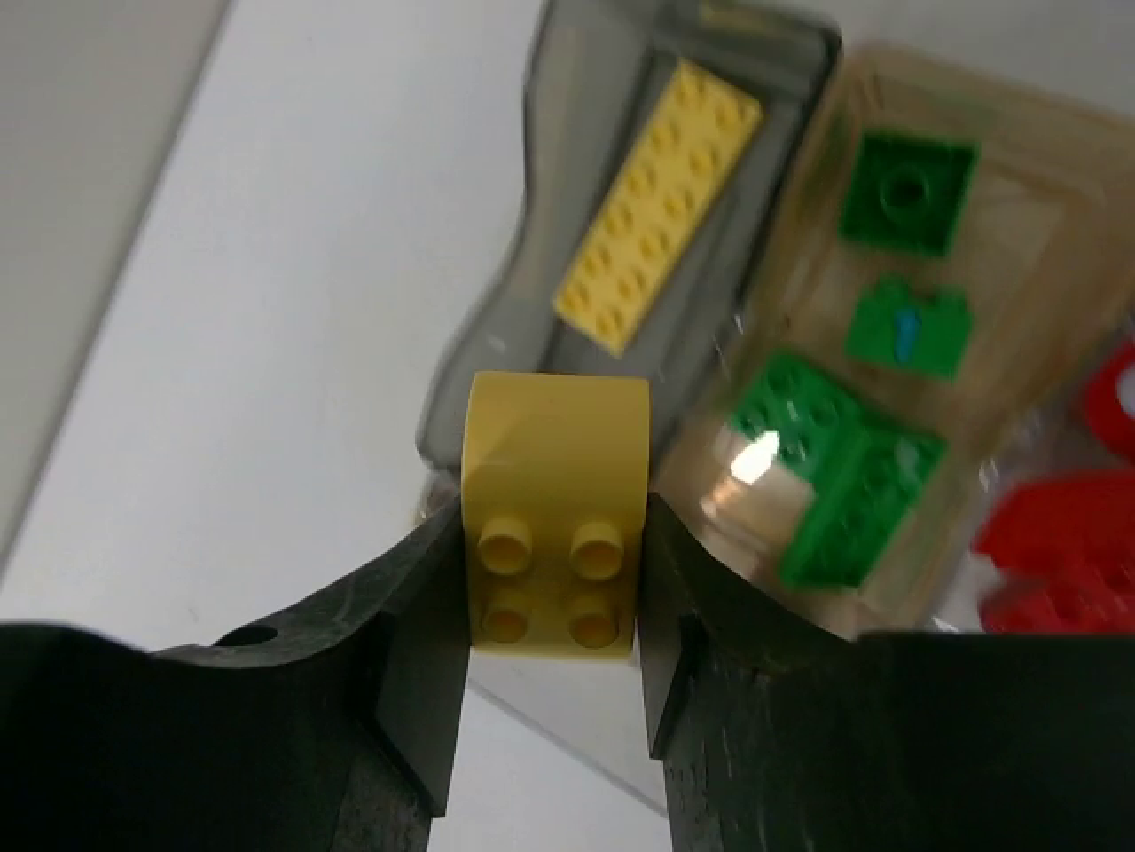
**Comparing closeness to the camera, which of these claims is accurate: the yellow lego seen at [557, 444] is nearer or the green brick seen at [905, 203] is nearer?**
the yellow lego is nearer

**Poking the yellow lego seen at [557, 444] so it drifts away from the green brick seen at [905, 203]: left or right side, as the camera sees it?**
right

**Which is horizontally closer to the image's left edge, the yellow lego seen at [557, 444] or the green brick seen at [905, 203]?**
the yellow lego

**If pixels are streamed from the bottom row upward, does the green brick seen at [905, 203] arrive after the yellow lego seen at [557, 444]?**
yes

